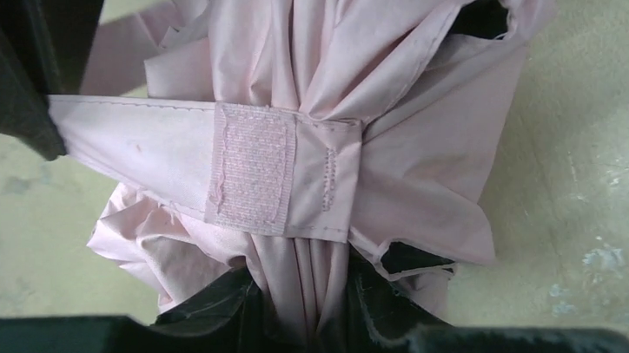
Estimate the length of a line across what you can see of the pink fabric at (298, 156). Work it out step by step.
Actual span ≈ 12.5 cm
Edge pixels: (72, 156), (493, 156)
Span in the image = 493 − 72 = 421 px
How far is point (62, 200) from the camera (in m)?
0.265
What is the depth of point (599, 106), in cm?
12.8
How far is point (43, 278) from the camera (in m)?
0.300
